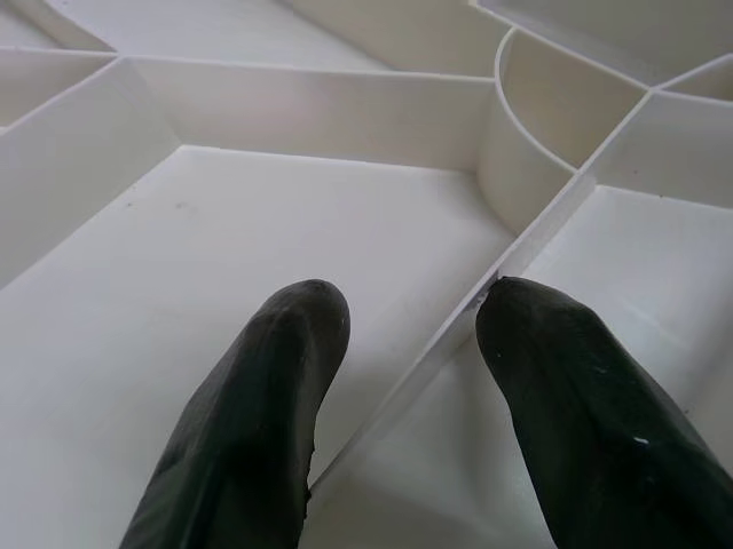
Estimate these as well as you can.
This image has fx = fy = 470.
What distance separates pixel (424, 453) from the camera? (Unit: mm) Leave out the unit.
101
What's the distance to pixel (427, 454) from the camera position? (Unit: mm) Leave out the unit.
101
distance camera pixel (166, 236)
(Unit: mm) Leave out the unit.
165
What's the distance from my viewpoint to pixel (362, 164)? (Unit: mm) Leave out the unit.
169
